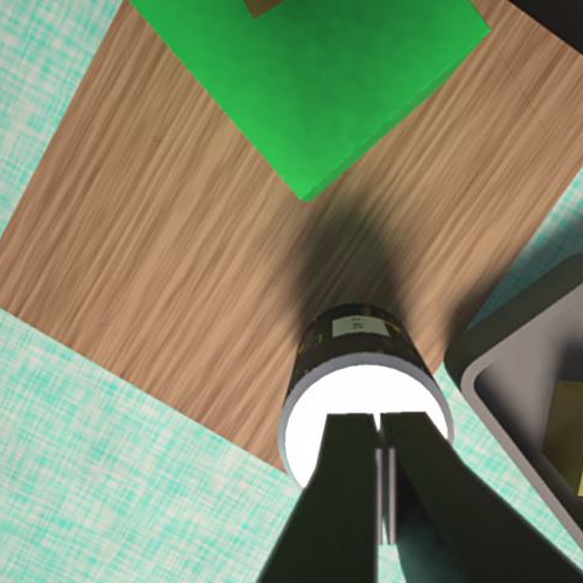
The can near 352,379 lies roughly 3.3in from the fingertips.
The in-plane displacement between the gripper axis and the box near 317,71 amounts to 0.6in left and 4.4in up.
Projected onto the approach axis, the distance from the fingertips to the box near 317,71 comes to 4.1in.
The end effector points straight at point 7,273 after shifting 8.2in left and 0.7in up.
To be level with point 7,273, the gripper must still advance 7.7in.
